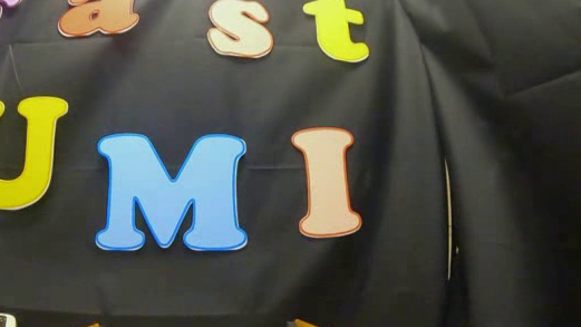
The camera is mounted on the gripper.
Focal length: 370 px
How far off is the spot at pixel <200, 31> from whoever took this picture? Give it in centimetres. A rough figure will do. 91 centimeters
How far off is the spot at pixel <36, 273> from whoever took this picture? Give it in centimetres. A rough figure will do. 63 centimeters
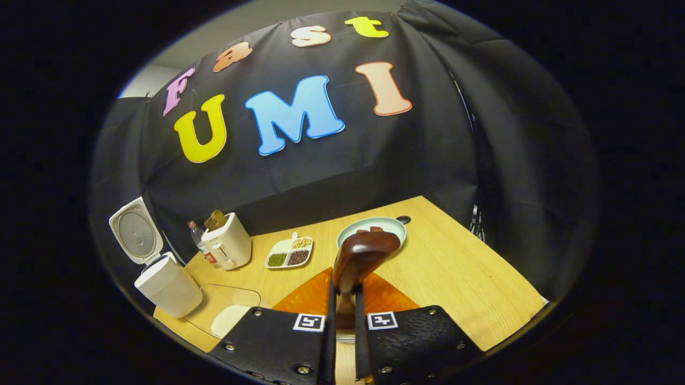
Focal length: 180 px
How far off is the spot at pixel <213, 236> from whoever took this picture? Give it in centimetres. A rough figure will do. 42 centimeters
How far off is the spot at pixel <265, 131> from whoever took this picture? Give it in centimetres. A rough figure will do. 58 centimeters
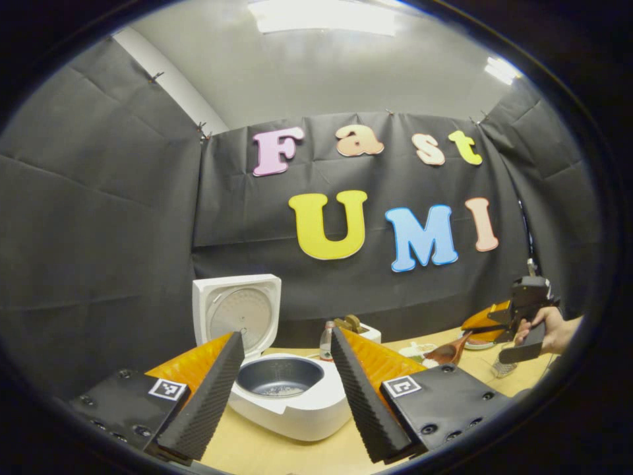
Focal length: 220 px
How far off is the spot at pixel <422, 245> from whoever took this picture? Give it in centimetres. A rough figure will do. 95 centimeters
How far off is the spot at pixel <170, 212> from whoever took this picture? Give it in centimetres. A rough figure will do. 84 centimeters
